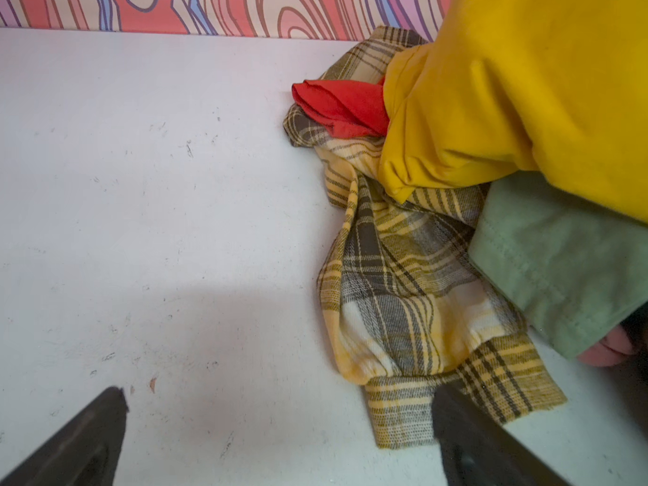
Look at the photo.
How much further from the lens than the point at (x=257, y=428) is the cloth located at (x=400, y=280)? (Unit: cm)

5.5

